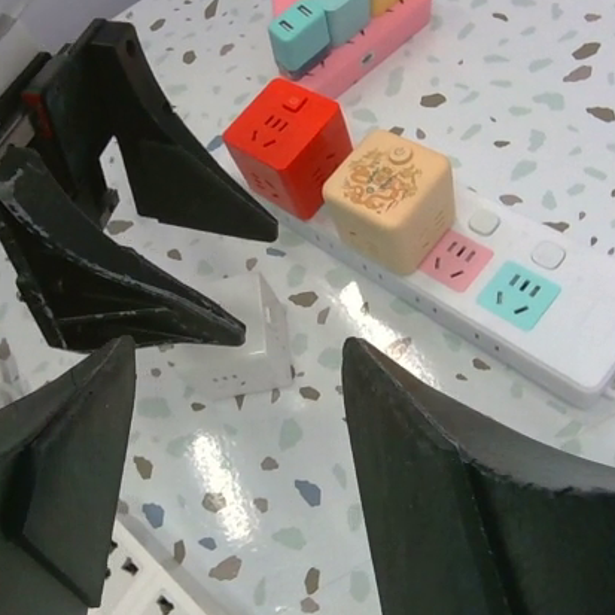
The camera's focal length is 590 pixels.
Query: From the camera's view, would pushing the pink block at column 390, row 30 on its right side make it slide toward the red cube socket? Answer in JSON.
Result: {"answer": "yes"}
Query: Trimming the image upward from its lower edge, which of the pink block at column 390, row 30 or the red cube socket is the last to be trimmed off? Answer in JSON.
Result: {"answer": "the pink block"}
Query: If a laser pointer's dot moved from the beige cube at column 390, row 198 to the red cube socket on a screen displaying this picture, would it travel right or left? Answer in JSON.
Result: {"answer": "left"}
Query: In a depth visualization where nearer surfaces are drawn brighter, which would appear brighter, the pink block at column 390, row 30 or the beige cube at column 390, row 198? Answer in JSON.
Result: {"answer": "the beige cube"}
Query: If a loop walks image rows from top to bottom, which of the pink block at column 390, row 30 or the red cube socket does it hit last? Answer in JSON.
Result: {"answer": "the red cube socket"}
